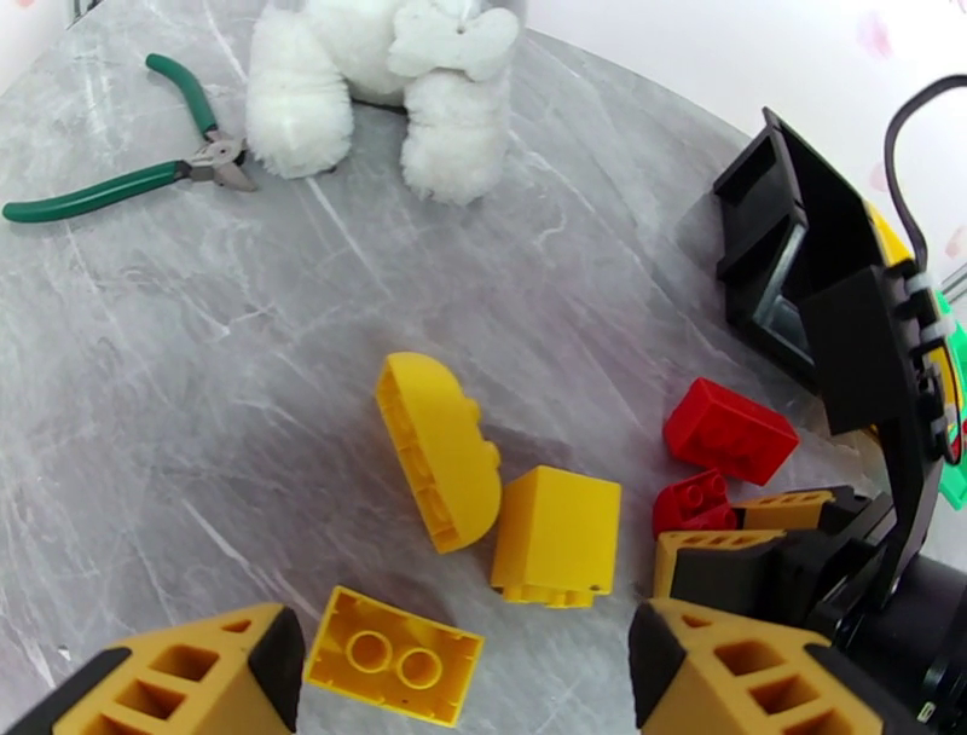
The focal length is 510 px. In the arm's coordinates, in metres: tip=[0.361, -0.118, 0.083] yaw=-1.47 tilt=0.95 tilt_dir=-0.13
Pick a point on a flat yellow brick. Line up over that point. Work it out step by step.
Flat yellow brick: pixel (393, 653)
Spot straight below the gripper: (419, 618)
Gap right in the picture ~ -0.007 m
Gap up in the picture ~ -0.011 m
Picture right, in the arm's axes = (cos(yaw), sin(yaw)) = (cos(-1.47), sin(-1.47)) = (0.101, -0.995)
Picture up, in the arm's axes = (-sin(yaw), cos(yaw)) = (0.995, 0.101)
Move = gap right * picture right + gap up * picture up = -0.007 * (0.101, -0.995) + (-0.011) * (0.995, 0.101) = (-0.012, 0.006) m
Goal = tip + move = (0.361, -0.118) + (-0.012, 0.006) = (0.349, -0.112) m
Length of the move = sqrt((-0.012)**2 + 0.006**2) = 0.013 m
Lined up before moving (within 0.02 m)? 0.013 < 0.02, so yes
